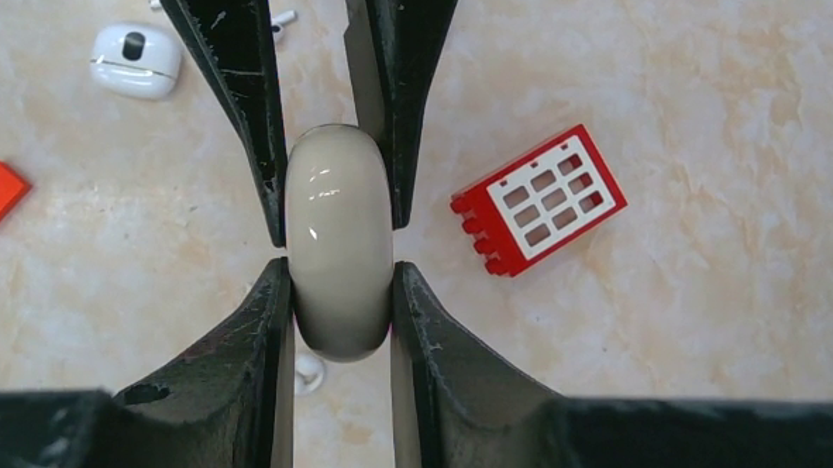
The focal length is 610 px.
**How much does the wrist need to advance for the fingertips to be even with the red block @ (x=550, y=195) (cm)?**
17.6

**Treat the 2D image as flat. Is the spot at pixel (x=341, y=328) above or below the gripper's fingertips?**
below

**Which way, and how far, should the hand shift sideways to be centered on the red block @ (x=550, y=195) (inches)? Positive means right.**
4.9

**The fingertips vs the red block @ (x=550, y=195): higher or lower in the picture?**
lower

